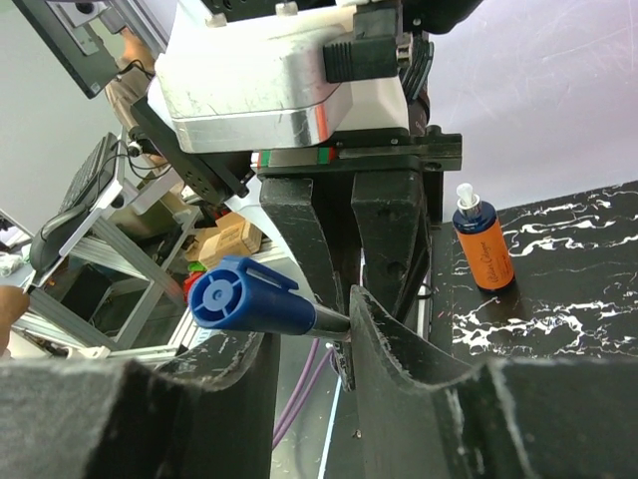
<question>Please tell me whether the point at (196, 129) or the point at (42, 282) is farther from the camera.</question>
<answer>the point at (42, 282)</answer>
<question>How much further away from here is the point at (107, 152) than the point at (230, 282)? No need to be exact.</question>
<answer>~587mm</answer>
<question>How much further away from here is the point at (158, 281) than the point at (451, 297)? No need to be exact.</question>
<answer>~1805mm</answer>
<question>Is the separation between the blue cap at (239, 299) and the camera under 100mm?</question>
<answer>yes</answer>
